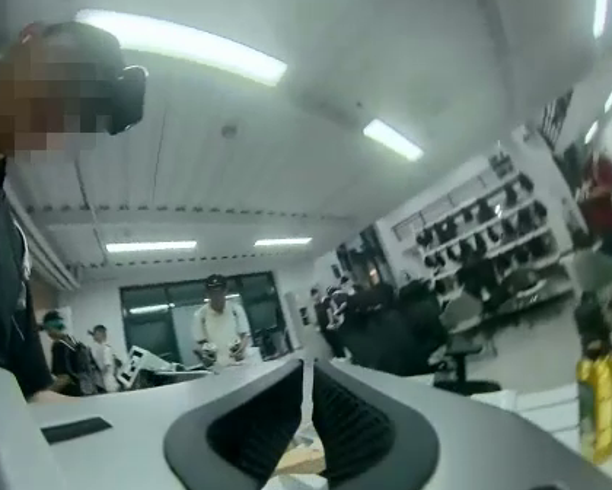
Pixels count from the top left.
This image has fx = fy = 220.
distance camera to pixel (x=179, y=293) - 4.5 m.
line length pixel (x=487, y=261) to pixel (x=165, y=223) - 4.7 m.
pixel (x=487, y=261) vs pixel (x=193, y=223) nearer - Pixel (x=487, y=261).
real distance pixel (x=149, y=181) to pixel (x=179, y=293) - 3.1 m.
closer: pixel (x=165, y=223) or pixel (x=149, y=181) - Pixel (x=149, y=181).
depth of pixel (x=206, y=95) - 1.6 m.
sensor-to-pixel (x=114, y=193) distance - 2.2 m.
